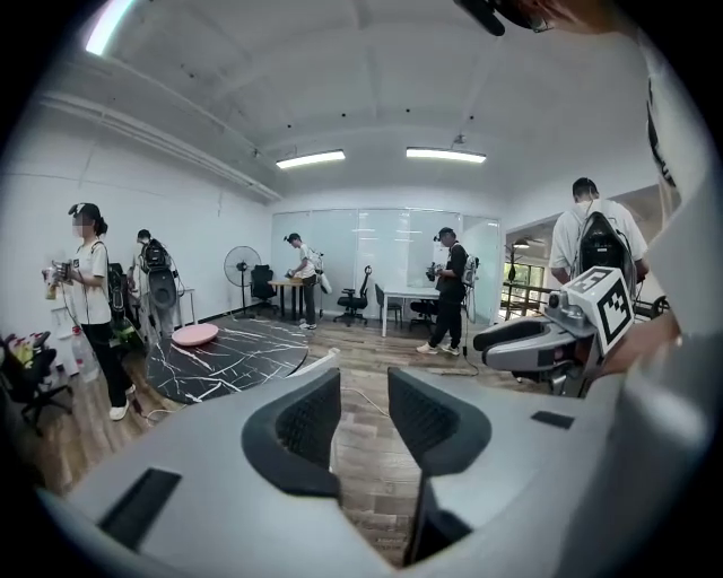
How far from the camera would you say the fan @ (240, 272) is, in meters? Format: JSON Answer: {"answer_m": 2.84}
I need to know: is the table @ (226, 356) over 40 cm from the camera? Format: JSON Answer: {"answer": true}
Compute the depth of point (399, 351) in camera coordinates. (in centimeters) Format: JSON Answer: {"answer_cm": 214}
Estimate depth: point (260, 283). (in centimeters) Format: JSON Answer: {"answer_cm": 330}
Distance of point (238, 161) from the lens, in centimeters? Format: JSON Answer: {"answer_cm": 240}
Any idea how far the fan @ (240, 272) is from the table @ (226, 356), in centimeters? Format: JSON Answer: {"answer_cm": 294}
